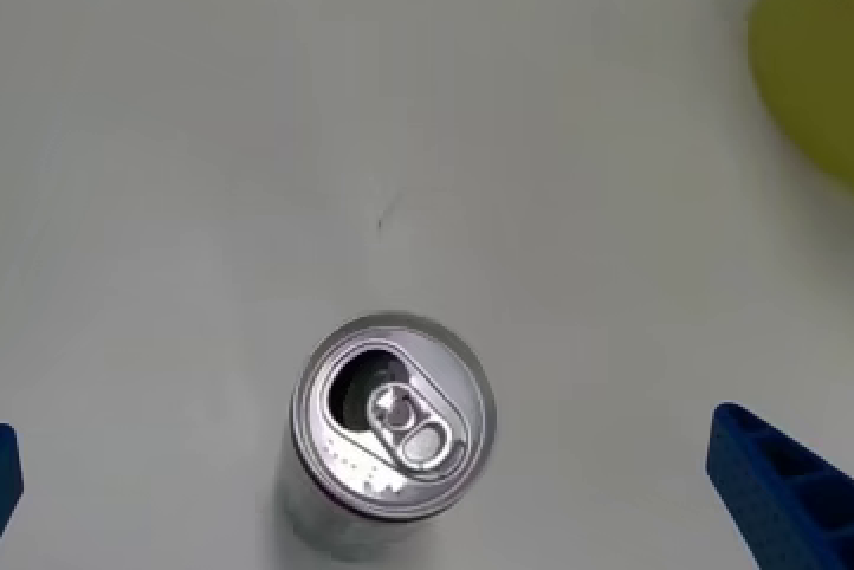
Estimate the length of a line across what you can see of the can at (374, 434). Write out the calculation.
Actual span ≈ 4.9 cm
Edge pixels: (291, 398), (473, 477)
Apparent span = sqrt((473 - 291)^2 + (477 - 398)^2) = 198 px
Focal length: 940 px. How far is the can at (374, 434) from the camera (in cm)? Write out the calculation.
Depth = focal length * actual span / apparent span = 940 * 4.9 / 198 = 23.3 cm
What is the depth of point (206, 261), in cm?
34.8
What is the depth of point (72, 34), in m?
0.387
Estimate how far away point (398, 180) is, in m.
0.375
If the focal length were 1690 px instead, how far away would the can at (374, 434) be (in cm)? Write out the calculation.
Depth = focal length * actual span / apparent span = 1690 * 4.9 / 198 = 41.8 cm
